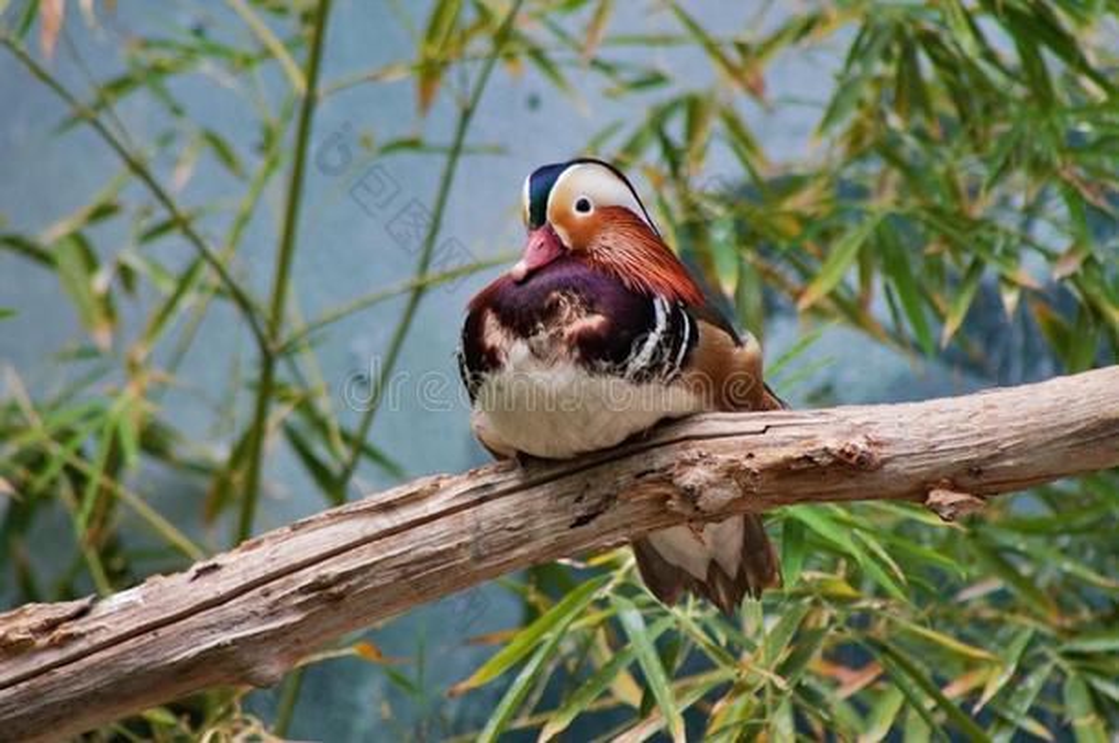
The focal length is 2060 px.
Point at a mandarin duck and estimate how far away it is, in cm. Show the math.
Location: (613, 360)
Edges: (525, 180), (734, 609)
Apparent size = √((734 - 525)² + (609 - 180)²) = 477 px
True size ≈ 28.0 cm
Distance from the camera = focal length × true size / apparent size = 2060 × 28.0 / 477 = 120.9 cm
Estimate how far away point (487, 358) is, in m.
1.201
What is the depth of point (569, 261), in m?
1.220
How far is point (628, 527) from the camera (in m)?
1.226
